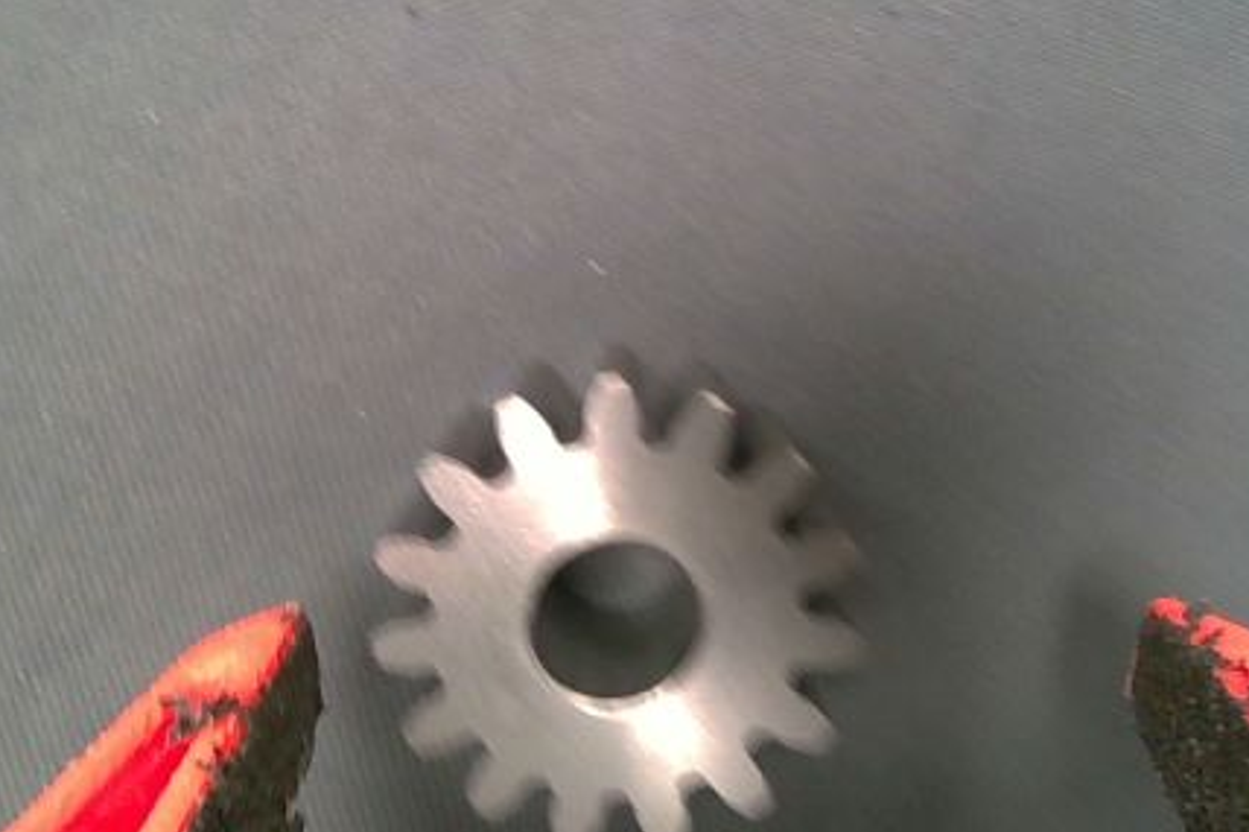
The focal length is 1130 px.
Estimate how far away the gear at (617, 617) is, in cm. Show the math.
Actual size ≈ 3.7 cm
Edges: (617, 375), (617, 801)
Apparent size = 801 − 375 = 426 px
Distance from the camera = focal length × actual size ÷ apparent size = 1130 × 3.7 ÷ 426 = 9.8 cm
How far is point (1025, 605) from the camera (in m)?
0.12
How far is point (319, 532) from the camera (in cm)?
11.9
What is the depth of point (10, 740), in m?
0.12
